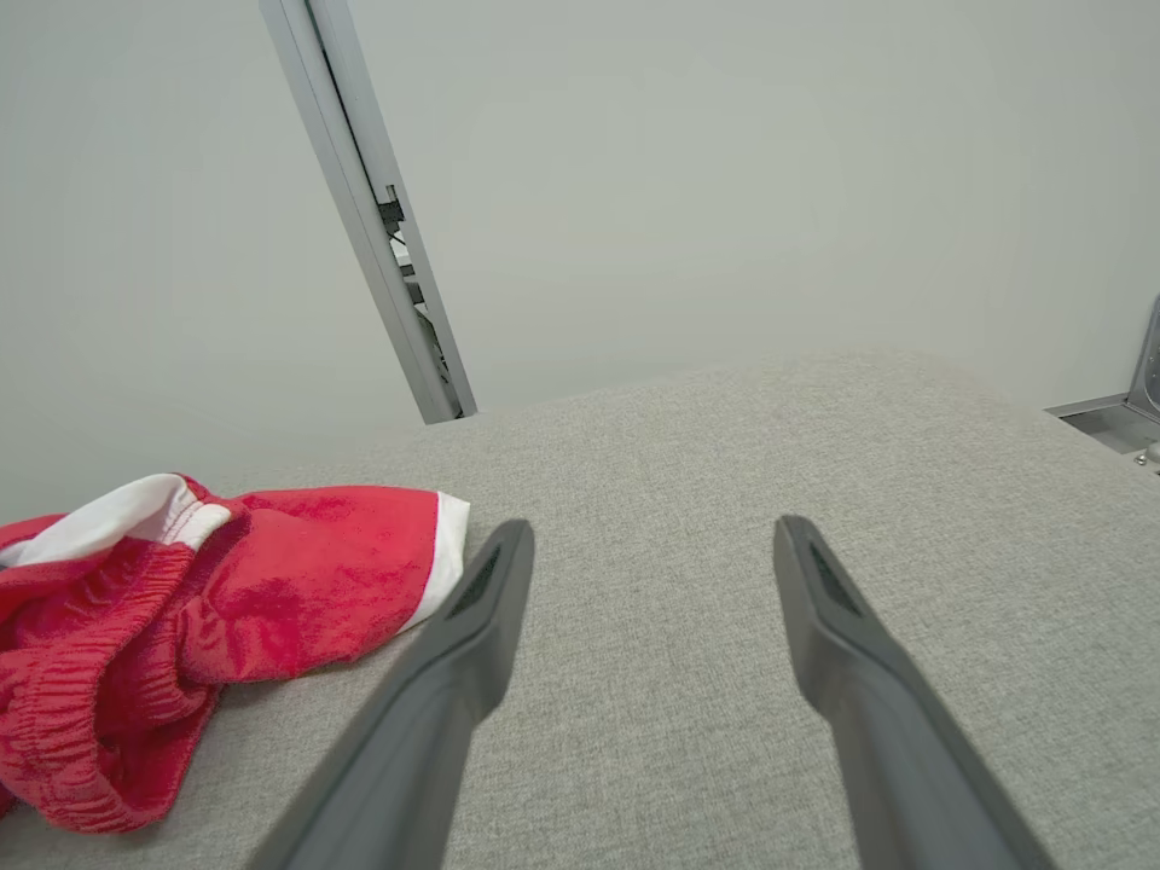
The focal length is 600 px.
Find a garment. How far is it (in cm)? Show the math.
Position in the image: (169, 593)
Edge pixels: (105, 497), (193, 751)
Size in pixels = √((193 − 105)² + (751 − 497)²) = 269 px
Physical size ≈ 9.3 cm
Depth = focal length × physical size / size in pixels = 600 × 9.3 / 269 = 20.7 cm
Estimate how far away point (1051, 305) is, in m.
0.80
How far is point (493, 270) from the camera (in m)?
0.66
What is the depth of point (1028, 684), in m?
0.18
